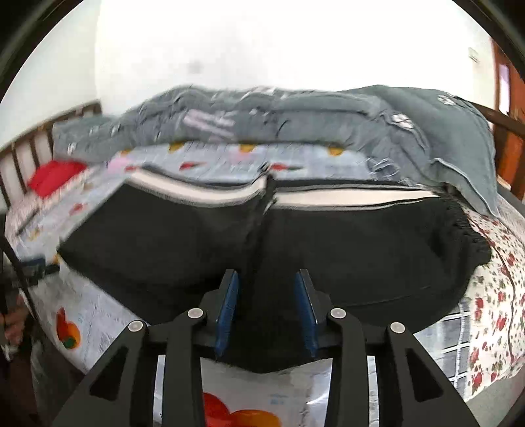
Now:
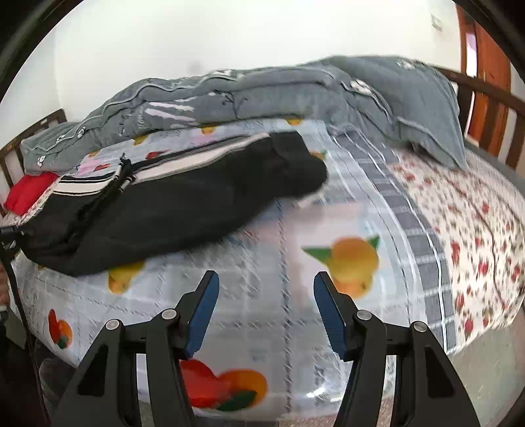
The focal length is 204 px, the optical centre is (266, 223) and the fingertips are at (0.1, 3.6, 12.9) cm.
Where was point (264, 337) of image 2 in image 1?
[285, 385]
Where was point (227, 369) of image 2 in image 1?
[243, 408]
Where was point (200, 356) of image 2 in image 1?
[217, 392]
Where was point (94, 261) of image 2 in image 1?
[115, 270]
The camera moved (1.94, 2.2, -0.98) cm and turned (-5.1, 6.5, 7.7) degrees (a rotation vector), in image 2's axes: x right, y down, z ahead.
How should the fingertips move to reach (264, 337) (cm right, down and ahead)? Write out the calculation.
Match in image 1: (285, 385)
Lens distortion: too large to triangulate
Depth ≈ 15.1 cm
Right of the camera ≈ -0.2 cm
Down from the camera ≈ 9.5 cm
From the fingertips = (right, down, depth) − fingertips = (-0.2, 9.5, 15.1) − (0.1, 3.6, 12.9) = (-0.3, 5.9, 2.2) cm
Between the fingers? no
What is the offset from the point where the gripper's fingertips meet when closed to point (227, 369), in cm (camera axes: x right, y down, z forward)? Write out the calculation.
Match in image 1: (243, 408)
Lens distortion: too large to triangulate
Depth ≈ 13.6 cm
Right of the camera ≈ -3.3 cm
Down from the camera ≈ 12.2 cm
From the fingertips = (right, down, depth) − fingertips = (-3.3, 12.2, 13.6) − (0.1, 3.6, 12.9) = (-3.4, 8.6, 0.7) cm
Between the fingers? no
